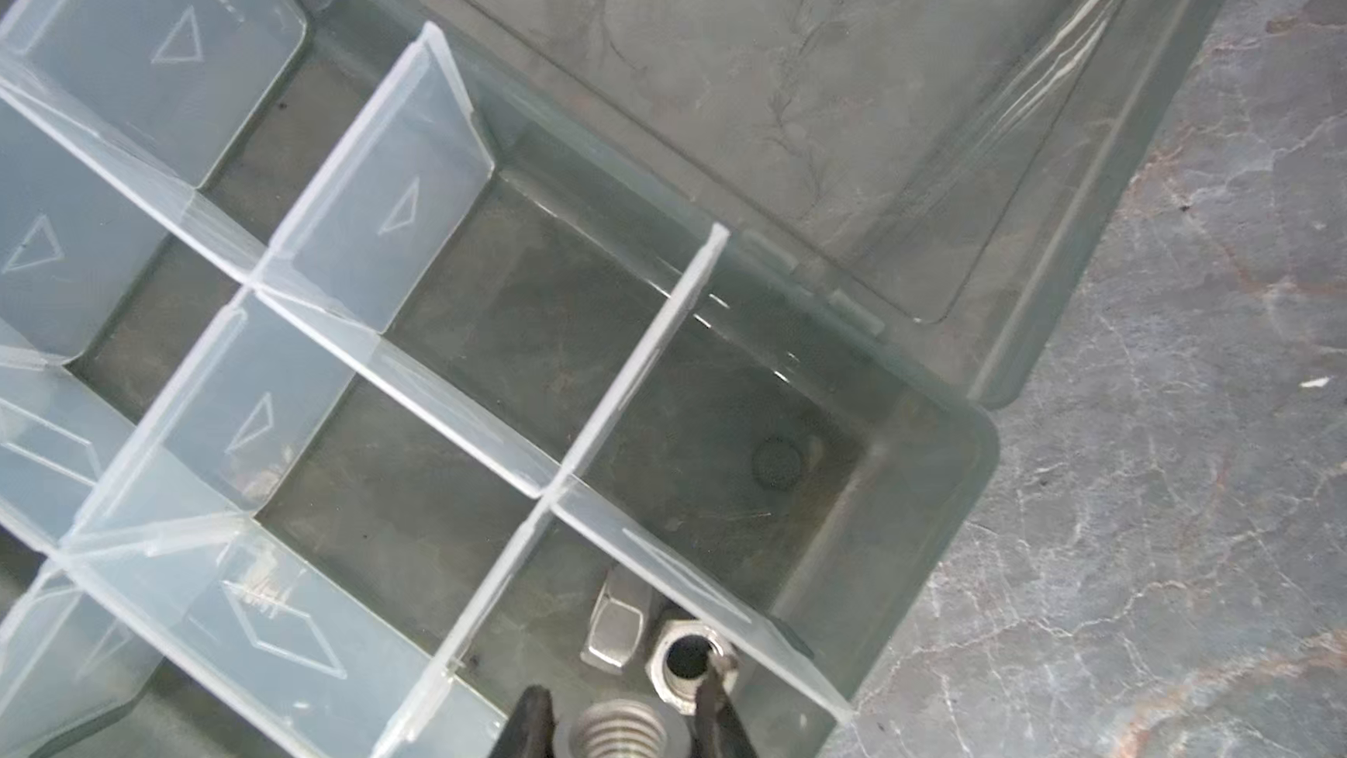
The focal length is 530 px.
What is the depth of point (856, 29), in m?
0.170
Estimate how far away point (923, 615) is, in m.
0.161
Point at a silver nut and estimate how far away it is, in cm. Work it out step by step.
Pixel: (626, 606)
Edge pixels: (593, 609), (646, 632)
Span in pixels = sqrt((646 - 593)**2 + (632 - 609)**2) = 58 px
True span ~ 1.7 cm
Distance from the camera = focal length * true span / span in pixels = 530 * 1.7 / 58 = 15.5 cm
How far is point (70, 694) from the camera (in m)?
0.130
